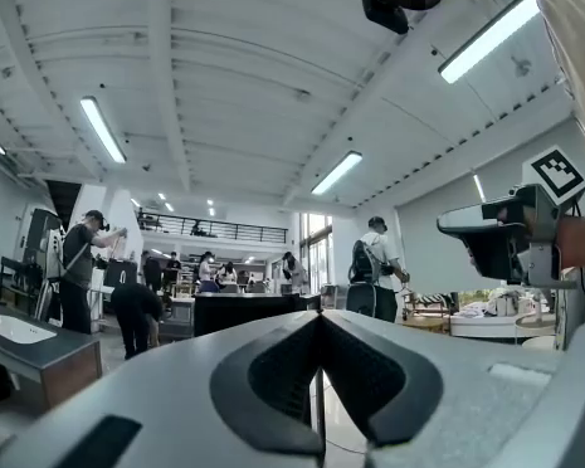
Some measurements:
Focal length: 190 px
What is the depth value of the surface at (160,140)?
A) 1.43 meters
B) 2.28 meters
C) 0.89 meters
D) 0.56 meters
B
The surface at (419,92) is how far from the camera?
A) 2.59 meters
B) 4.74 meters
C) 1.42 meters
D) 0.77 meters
C
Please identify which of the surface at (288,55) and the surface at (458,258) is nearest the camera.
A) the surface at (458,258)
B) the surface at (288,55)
B
